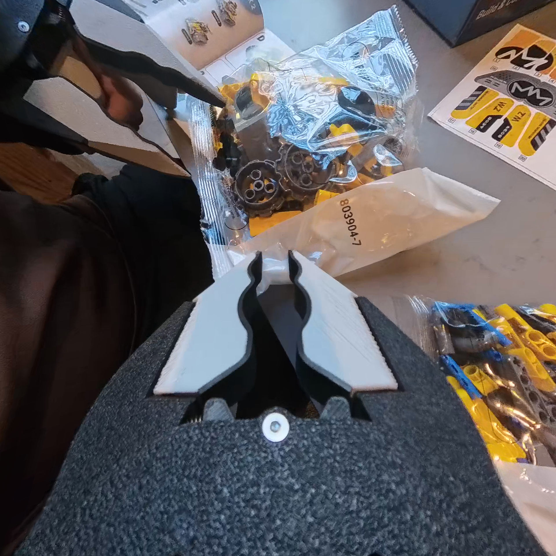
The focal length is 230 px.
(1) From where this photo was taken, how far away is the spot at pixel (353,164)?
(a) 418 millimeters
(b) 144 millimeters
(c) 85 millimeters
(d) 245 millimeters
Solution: b
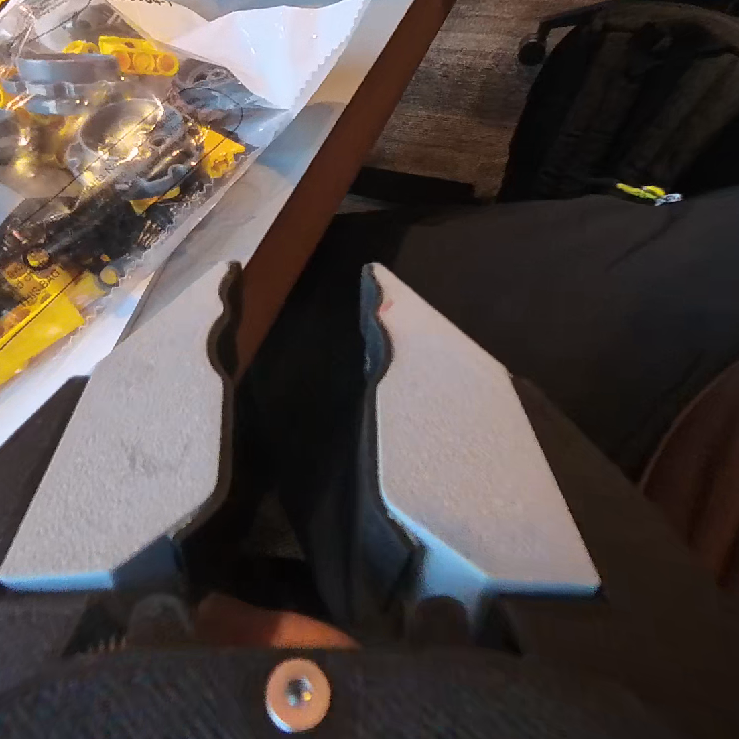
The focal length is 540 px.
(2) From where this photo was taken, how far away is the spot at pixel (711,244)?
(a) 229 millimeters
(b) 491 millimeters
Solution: a
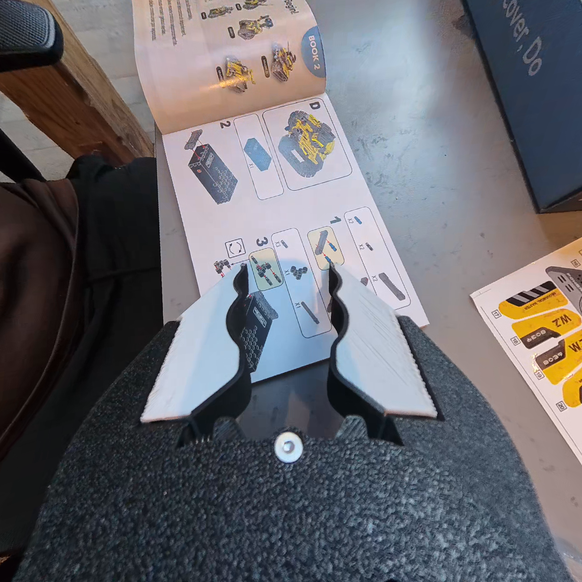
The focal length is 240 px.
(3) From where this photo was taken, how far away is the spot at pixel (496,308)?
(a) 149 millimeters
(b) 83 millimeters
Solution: a
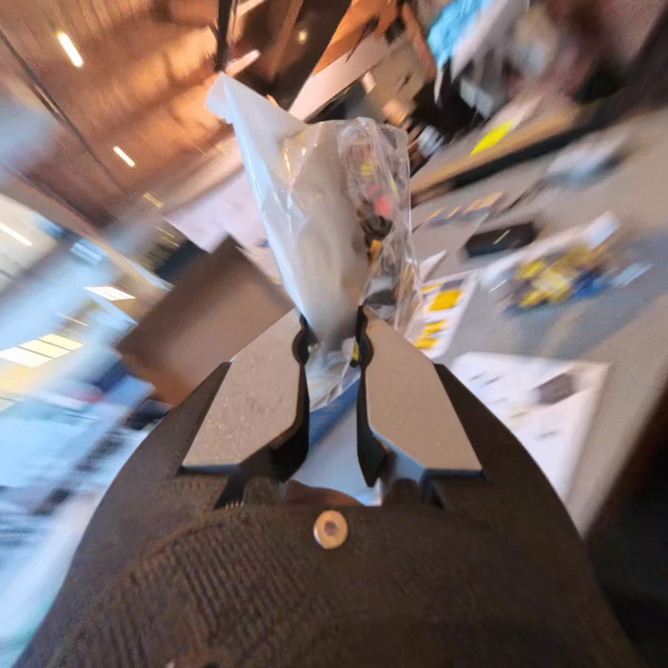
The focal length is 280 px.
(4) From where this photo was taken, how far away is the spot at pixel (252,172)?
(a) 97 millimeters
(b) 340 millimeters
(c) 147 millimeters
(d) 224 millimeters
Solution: a
